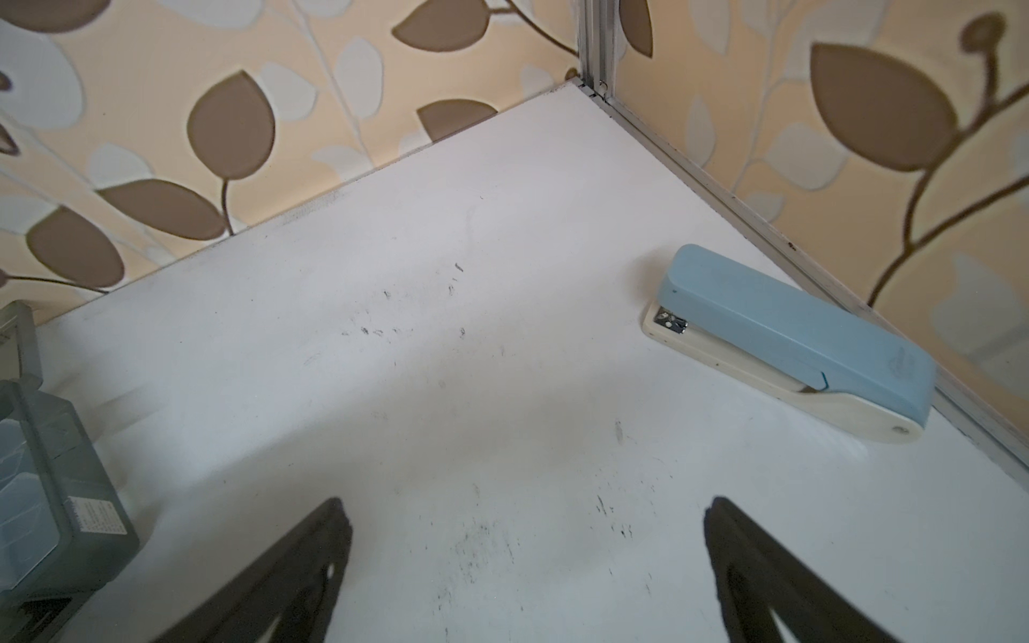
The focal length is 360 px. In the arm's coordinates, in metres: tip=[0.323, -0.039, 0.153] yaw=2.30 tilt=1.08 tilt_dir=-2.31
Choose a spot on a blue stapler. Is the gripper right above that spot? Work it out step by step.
Blue stapler: pixel (791, 339)
Spot straight below the gripper: (571, 556)
Offset right in the image ≈ 0.130 m
Offset up in the image ≈ 0.090 m
Image right, in the arm's axes = (cos(yaw), sin(yaw)) = (cos(2.30), sin(2.30)) = (-0.666, 0.746)
Image up, in the arm's axes = (-sin(yaw), cos(yaw)) = (-0.746, -0.666)
Move = offset right × image right + offset up × image up = 0.130 × (-0.666, 0.746) + 0.090 × (-0.746, -0.666) = (-0.154, 0.037) m
New position = tip + move = (0.323, -0.039) + (-0.154, 0.037) = (0.169, -0.002) m
Distance to move = √((-0.154)² + 0.037²) = 0.158 m
Lined up (within 0.02 m)? 0.158 ≥ 0.02, so no
